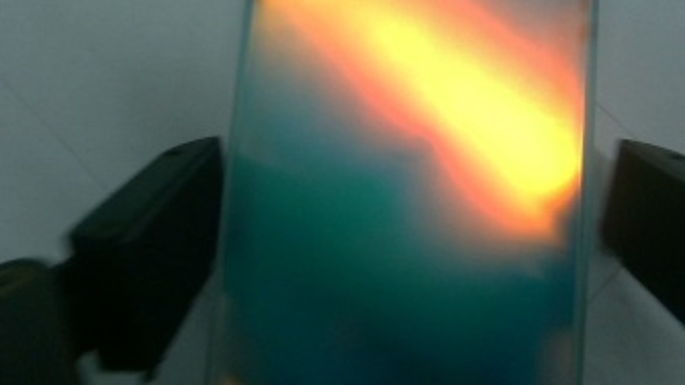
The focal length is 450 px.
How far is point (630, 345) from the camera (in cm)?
9.8
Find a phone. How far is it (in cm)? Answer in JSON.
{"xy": [412, 148], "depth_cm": 8.9}
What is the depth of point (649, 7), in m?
0.10
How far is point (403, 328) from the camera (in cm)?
8.5
